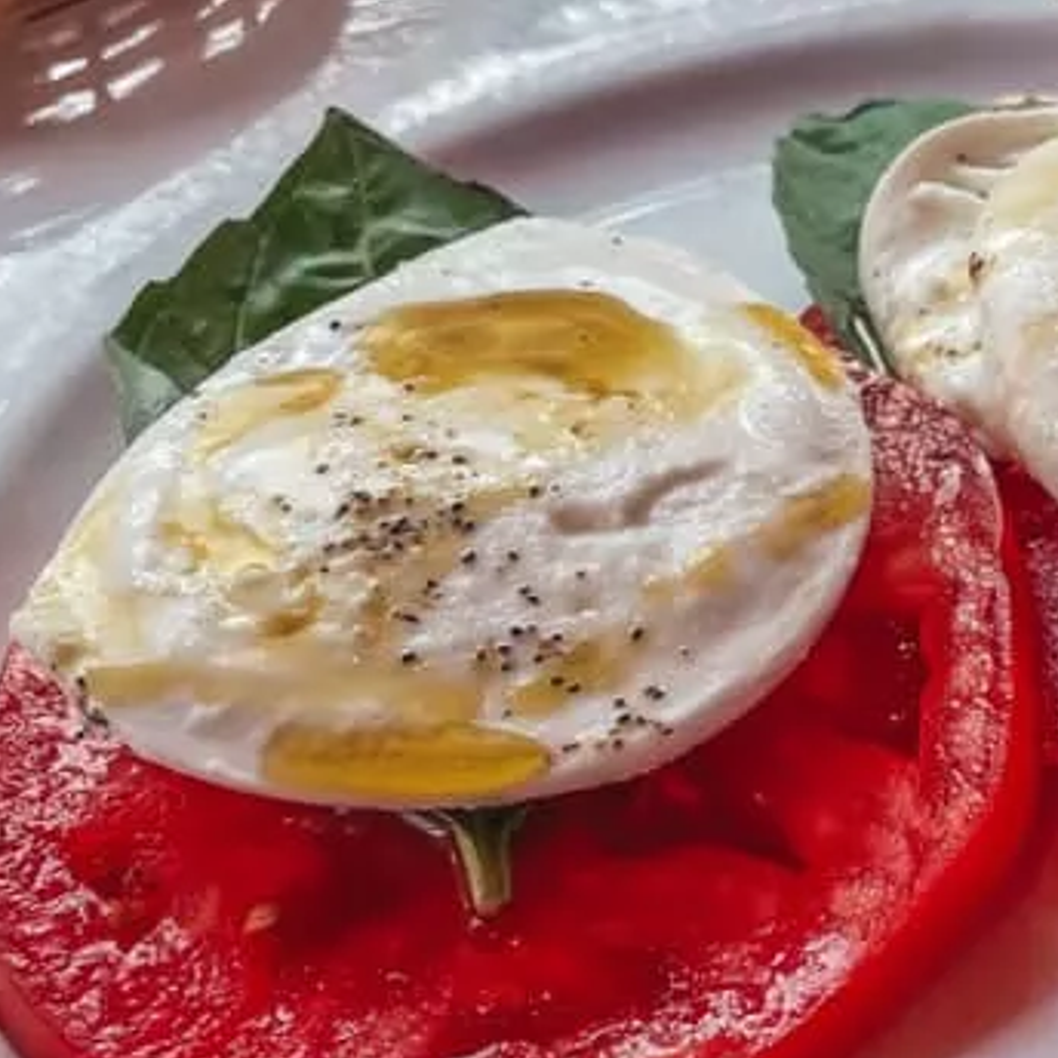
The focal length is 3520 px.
Need depth of the red tomato slice @ <601, 918> from the camera. (Unit: centimetres) Number only.
35.2
Could you work out the distance between the red tomato slice @ <601, 918> and the white mozzarella round @ <472, 530>? (Unit: centimetres) Number only.
4.1
Is the surface at <515, 404> out past 22 cm from the camera? (Y/N)
Y.
For this image, determine the depth of the white mozzarella round @ <472, 530>. (Unit: centimetres) Number only.
35.6
How far from the surface at <96, 951> is the surface at <515, 404>? (Unit: centimetres) Number only.
7.1
Depth estimate for the surface at <19, 884>, please. (Unit: centimetres) Number only.
35.2
Distance from camera to the surface at <419, 841>: does it exceed 20 cm? (Y/N)
Y.
